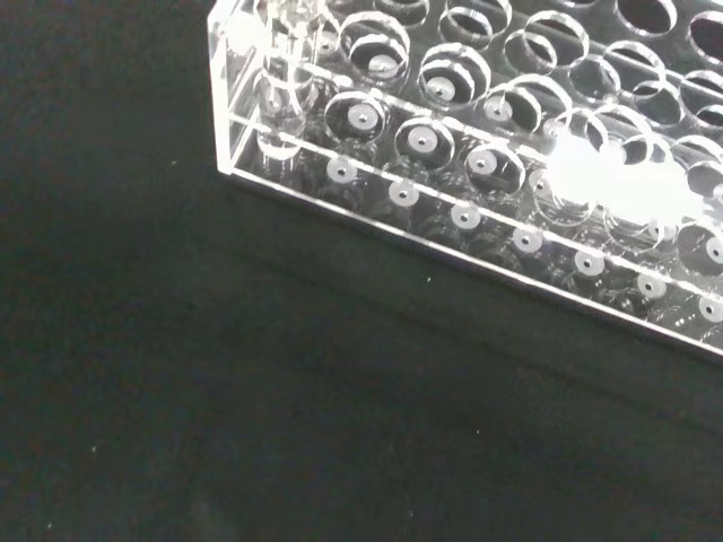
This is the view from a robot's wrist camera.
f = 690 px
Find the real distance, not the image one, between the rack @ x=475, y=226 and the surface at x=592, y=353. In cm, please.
6.1 cm

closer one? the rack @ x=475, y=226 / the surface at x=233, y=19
the surface at x=233, y=19

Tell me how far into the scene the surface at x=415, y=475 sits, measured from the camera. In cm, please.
21.8 cm

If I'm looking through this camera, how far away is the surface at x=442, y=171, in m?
0.222 m

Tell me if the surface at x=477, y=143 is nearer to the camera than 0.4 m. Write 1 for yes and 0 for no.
1

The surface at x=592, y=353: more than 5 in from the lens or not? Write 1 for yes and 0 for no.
1

